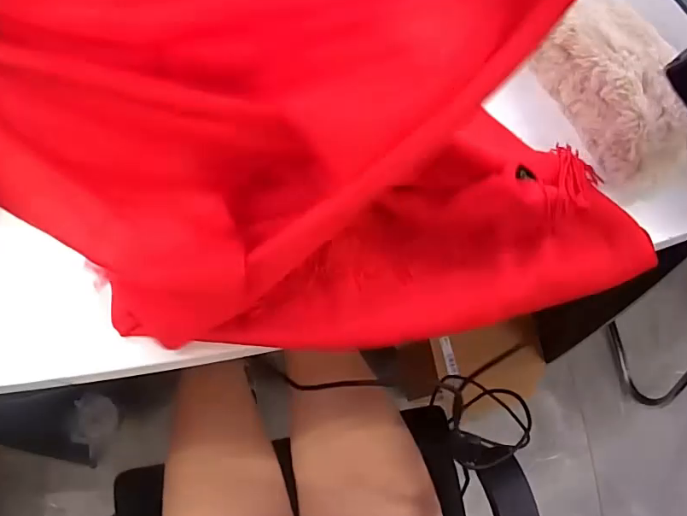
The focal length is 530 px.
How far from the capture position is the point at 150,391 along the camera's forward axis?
95.9 cm

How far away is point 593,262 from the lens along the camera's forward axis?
0.472 m

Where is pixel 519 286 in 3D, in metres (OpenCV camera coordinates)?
(0.161, 0.025, 0.455)

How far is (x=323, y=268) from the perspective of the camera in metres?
0.453

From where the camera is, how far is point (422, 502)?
0.560 meters

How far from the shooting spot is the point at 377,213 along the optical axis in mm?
476

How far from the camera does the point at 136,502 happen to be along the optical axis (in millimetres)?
581

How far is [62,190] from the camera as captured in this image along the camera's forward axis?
0.301 metres

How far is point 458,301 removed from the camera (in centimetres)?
44.5

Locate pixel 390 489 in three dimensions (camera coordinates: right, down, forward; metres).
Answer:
(0.066, 0.254, 0.551)

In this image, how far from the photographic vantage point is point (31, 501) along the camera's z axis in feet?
3.325

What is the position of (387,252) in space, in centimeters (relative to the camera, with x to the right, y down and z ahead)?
(4.0, -0.5, 46.5)
